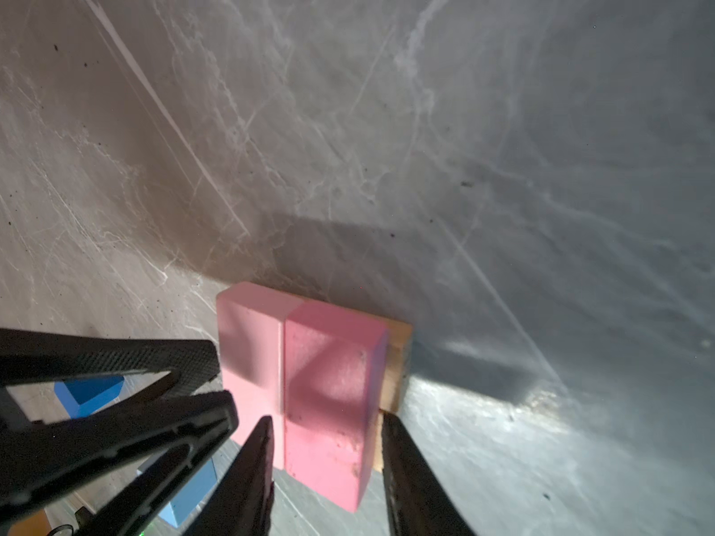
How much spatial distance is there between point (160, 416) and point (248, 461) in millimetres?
27

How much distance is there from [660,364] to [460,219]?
58 millimetres

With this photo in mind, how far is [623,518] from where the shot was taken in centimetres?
9.7

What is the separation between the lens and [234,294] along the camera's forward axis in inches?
4.06

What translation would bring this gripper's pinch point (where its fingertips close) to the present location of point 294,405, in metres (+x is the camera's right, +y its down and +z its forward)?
(-0.011, -0.006, 0.003)

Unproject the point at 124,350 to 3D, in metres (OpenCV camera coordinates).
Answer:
(-0.075, 0.025, 0.090)

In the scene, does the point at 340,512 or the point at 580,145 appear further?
the point at 340,512

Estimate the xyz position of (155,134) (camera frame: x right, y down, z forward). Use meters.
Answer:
(-0.095, -0.059, 0.131)

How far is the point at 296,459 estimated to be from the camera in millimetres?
105

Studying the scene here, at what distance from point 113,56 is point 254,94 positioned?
8.7cm

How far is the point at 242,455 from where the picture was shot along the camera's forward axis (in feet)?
0.243

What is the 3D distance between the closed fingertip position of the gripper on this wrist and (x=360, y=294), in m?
0.044

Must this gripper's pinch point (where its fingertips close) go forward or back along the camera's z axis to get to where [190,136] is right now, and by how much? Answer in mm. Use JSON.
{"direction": "forward", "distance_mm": 28}

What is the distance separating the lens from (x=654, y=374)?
3.30 inches

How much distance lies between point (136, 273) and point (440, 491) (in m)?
0.187

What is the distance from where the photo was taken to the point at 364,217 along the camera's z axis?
0.102 metres

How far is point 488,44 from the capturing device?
0.077 metres

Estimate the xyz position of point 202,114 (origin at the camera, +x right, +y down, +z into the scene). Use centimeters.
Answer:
(-6.4, -6.0, 11.7)

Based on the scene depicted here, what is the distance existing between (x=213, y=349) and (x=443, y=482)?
0.326ft

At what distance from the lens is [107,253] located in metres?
0.177

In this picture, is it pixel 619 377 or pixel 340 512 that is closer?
pixel 619 377

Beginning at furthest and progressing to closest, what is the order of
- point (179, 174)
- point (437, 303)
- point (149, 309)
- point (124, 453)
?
point (149, 309), point (179, 174), point (437, 303), point (124, 453)

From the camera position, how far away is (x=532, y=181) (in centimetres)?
8.2

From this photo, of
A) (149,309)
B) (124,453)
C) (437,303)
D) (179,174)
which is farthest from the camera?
(149,309)

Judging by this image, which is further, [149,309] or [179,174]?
[149,309]

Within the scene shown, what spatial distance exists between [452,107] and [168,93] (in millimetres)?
118

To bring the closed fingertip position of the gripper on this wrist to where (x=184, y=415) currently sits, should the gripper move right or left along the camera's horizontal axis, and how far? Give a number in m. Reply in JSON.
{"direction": "left", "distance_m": 0.038}
